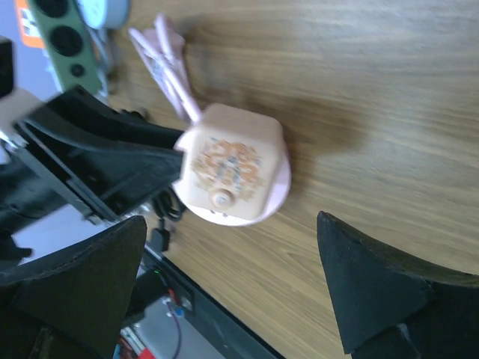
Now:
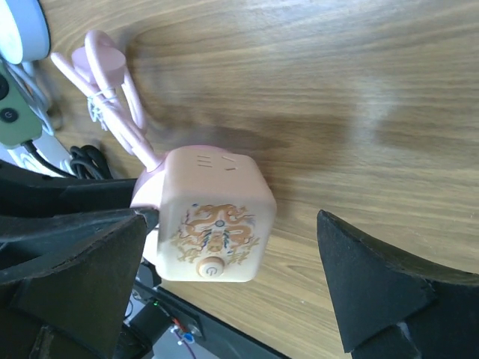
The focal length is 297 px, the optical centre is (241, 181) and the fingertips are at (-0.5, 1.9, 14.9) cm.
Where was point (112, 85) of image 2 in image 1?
[174, 52]
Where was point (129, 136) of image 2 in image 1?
[180, 91]
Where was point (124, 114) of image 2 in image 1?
[180, 75]
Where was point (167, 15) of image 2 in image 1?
[233, 13]
